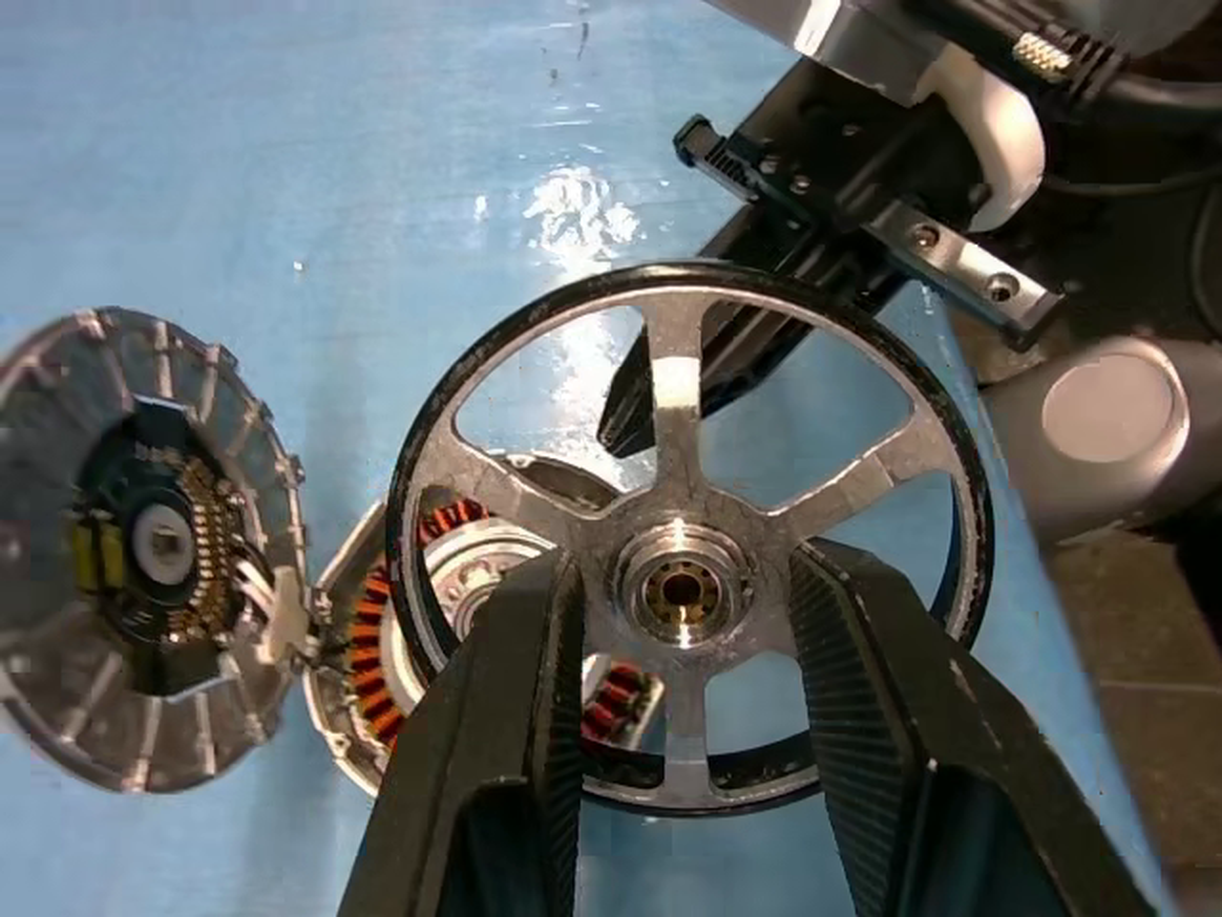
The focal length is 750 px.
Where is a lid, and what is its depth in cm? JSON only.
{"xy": [155, 625], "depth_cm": 13.4}
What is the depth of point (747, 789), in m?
0.115
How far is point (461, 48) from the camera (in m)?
0.360
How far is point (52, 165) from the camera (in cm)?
33.7
